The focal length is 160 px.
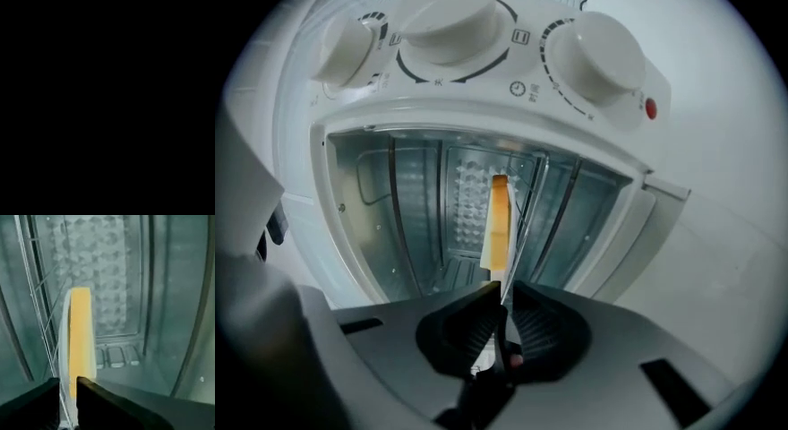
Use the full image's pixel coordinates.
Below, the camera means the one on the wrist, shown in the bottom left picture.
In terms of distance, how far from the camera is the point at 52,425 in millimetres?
91

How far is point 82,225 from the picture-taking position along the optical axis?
0.787 ft

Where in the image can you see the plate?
[64,357]

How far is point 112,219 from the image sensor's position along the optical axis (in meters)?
0.243

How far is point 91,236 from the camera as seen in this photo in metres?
0.253

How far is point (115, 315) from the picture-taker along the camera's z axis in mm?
343

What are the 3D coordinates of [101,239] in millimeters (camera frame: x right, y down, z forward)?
(-5, -147, 260)

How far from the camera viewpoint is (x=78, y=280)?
0.296 metres

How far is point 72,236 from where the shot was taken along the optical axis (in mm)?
248

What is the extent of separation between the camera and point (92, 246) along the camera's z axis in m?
0.265

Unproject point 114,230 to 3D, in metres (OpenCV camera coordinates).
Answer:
(0.018, -0.161, 0.254)

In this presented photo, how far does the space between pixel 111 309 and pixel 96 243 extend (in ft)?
0.451
